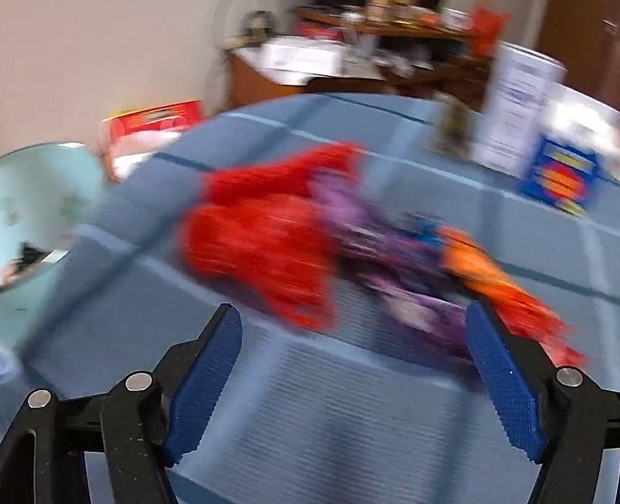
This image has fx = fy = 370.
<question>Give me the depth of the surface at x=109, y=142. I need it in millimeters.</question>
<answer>1041 millimeters</answer>
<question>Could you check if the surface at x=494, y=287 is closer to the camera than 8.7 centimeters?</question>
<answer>no</answer>
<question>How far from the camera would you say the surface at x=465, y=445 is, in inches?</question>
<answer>6.2 inches</answer>
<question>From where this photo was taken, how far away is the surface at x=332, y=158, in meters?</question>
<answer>0.247 meters</answer>
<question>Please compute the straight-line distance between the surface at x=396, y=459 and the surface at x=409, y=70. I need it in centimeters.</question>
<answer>156.5 centimeters</answer>
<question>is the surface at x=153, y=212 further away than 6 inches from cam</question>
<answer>yes</answer>
